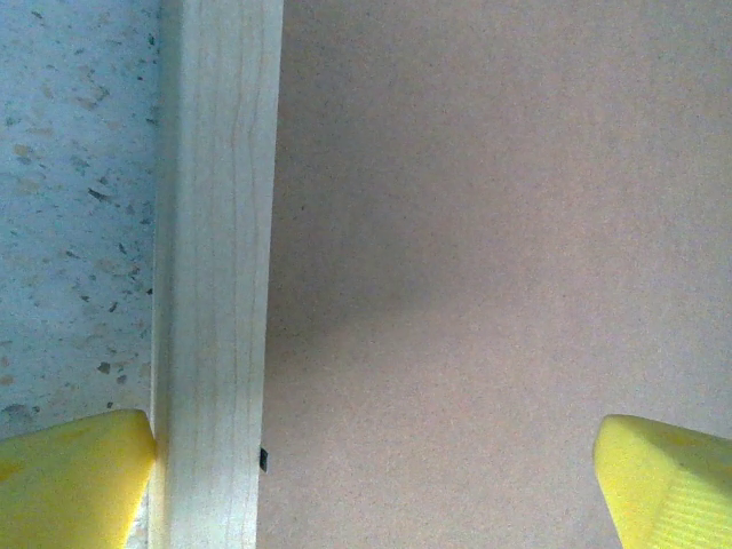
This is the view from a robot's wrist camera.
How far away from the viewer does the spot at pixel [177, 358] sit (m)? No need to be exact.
0.08 m
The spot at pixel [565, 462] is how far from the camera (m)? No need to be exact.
0.19 m
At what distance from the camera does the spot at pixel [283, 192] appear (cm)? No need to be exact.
11 cm
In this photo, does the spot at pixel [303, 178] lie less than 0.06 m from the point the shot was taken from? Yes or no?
no
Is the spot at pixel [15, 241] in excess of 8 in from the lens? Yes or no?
no
